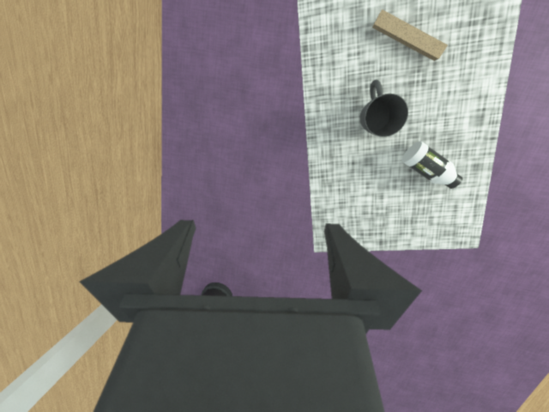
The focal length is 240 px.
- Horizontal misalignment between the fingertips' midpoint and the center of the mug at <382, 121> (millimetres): 168
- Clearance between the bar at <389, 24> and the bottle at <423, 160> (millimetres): 143
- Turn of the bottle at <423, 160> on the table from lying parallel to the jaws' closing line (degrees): 31
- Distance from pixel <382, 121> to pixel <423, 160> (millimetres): 113
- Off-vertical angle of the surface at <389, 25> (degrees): 89
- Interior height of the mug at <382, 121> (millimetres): 81
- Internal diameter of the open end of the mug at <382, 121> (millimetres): 69
